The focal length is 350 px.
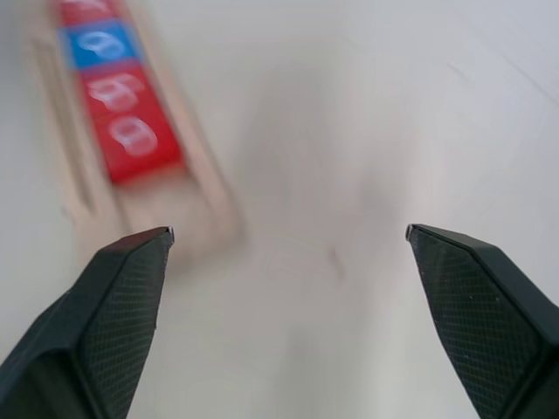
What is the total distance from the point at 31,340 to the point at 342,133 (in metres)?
0.148

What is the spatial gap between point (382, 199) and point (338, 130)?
4.2 cm

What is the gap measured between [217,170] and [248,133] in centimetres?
2.5

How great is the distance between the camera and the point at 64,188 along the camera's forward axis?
140mm

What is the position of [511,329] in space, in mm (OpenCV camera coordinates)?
(42, 21, 61)

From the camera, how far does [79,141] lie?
0.147m

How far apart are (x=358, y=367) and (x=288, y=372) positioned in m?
0.025

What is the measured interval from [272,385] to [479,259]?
0.276ft

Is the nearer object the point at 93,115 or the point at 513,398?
the point at 513,398

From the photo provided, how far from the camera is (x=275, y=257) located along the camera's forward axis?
0.141 metres

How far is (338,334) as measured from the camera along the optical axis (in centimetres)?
13.0

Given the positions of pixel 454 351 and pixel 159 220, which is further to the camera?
pixel 159 220

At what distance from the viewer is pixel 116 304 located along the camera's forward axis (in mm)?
65

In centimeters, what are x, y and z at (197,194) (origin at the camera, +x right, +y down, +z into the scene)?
(-3.3, -0.6, 14.7)

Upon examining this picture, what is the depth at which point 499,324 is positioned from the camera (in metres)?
0.063

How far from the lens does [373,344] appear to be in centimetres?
12.7

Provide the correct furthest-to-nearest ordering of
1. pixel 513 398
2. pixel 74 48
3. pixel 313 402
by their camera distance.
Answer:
1. pixel 74 48
2. pixel 313 402
3. pixel 513 398

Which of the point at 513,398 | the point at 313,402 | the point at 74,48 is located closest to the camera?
the point at 513,398

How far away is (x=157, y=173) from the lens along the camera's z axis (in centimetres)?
14.8

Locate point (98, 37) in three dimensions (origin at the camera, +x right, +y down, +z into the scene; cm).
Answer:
(-8.8, -8.6, 16.9)

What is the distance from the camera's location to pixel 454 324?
3.08 inches

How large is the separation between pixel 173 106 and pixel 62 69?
0.055 m

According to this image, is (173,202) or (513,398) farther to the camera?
(173,202)
